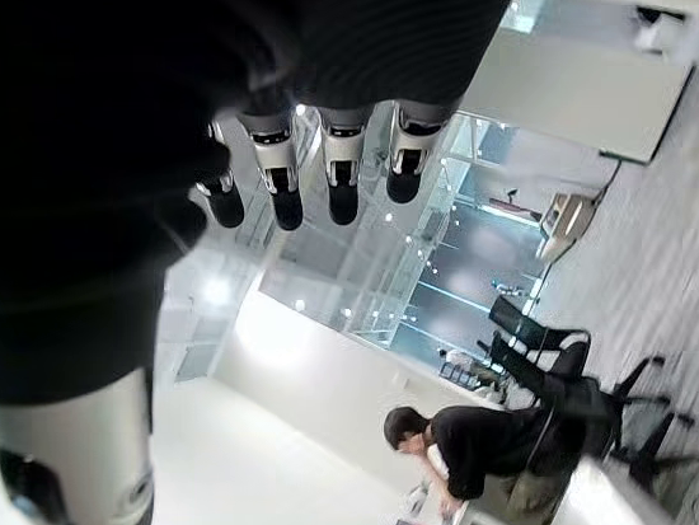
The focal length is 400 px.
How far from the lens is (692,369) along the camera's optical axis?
1.803 m

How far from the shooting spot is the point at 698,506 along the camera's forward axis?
4.603ft

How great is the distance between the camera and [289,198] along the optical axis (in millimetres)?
194

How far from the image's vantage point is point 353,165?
155mm

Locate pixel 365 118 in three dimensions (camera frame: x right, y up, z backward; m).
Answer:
(0.005, 0.046, -0.130)

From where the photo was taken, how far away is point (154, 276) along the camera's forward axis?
55mm

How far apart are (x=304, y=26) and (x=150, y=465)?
78 mm

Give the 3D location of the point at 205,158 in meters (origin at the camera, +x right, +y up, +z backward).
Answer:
(-0.020, 0.015, -0.056)

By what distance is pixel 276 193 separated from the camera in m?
0.189

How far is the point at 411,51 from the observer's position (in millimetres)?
71

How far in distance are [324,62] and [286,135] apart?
0.276 feet

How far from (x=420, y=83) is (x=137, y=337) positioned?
2.64 inches

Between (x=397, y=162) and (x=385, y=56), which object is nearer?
(x=385, y=56)

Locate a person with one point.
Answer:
(483, 441)

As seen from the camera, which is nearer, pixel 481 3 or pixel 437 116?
pixel 481 3

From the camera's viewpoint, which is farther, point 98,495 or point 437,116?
point 437,116

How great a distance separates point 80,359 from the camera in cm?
5.0

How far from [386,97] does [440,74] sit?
11 millimetres
